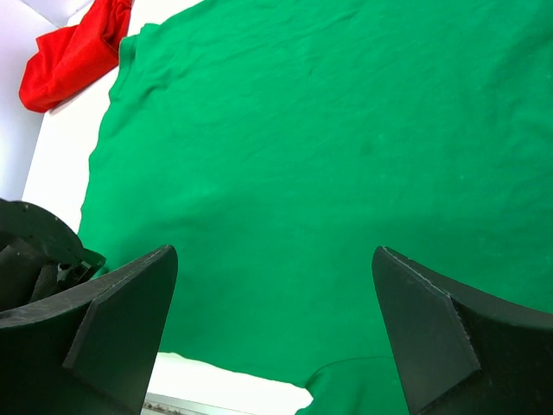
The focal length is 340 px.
* **approach-axis distance from the gripper tips to the green t-shirt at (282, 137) (meters):** 0.191
* **the green t-shirt horizontal side vs hand:** right
